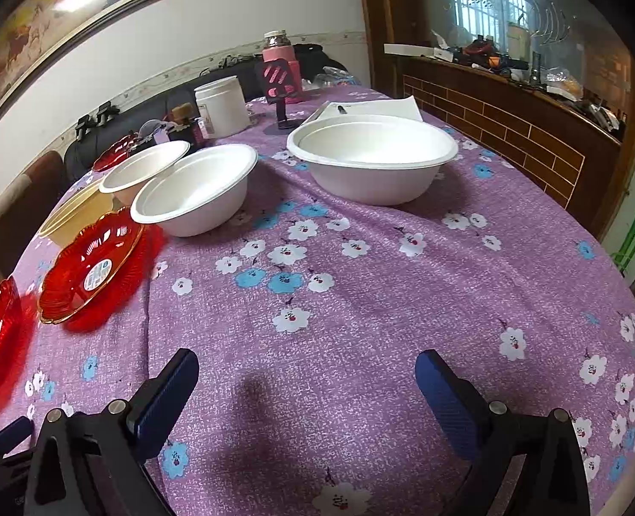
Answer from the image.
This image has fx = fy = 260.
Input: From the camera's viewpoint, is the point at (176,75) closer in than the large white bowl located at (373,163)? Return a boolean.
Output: False
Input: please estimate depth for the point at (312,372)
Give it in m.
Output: 0.132 m
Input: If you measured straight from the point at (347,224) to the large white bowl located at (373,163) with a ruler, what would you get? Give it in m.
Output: 0.064 m
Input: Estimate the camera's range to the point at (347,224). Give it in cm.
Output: 21.3 cm
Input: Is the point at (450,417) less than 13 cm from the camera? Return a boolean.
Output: True
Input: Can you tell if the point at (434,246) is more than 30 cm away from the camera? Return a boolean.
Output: False
